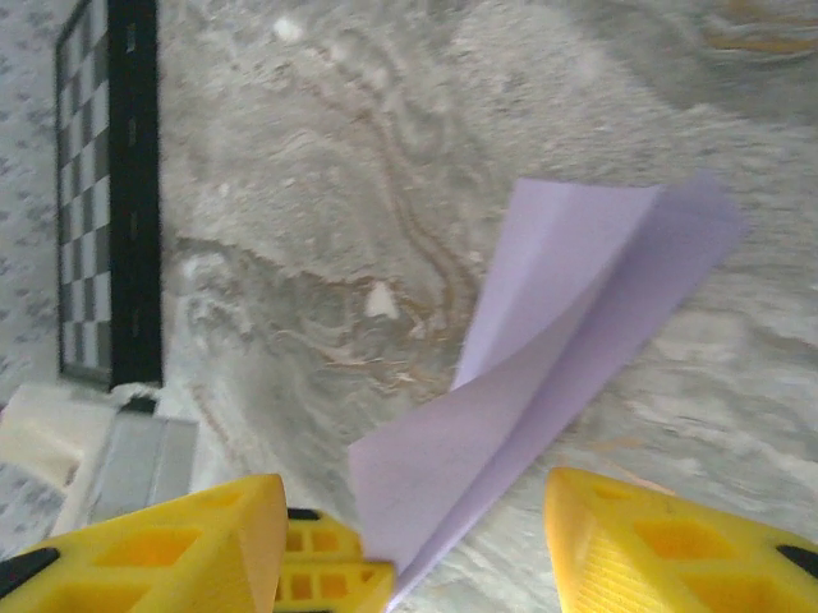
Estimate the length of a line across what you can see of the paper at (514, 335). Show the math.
Real size ≈ 15.2 cm
Opposite edges: (358, 507), (649, 188)
Apparent size = √((649 - 358)² + (507 - 188)²) = 432 px
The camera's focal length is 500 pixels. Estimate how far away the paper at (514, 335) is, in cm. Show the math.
Depth = focal length × real size / apparent size = 500 × 15.2 / 432 = 17.6 cm
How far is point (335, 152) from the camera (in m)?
0.258
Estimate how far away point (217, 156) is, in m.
0.353
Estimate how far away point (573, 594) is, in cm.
8.0
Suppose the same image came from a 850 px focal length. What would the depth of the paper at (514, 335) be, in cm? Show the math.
Depth = focal length × real size / apparent size = 850 × 15.2 / 432 = 29.9 cm
